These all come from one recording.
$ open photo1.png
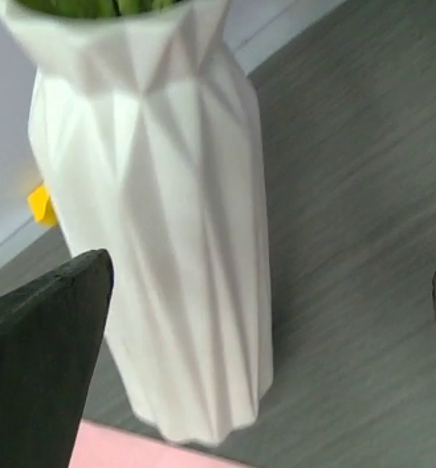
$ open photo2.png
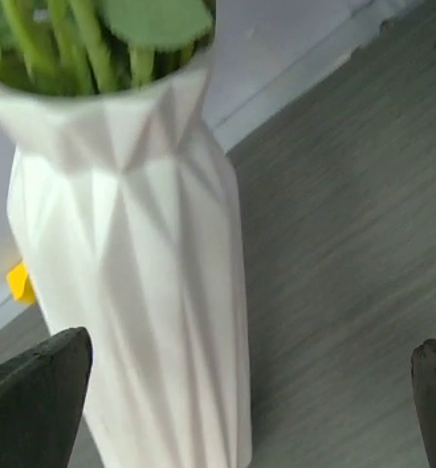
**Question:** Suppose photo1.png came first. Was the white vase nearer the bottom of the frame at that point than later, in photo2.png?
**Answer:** no

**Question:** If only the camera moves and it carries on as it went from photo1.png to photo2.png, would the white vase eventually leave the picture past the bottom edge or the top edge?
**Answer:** the bottom edge

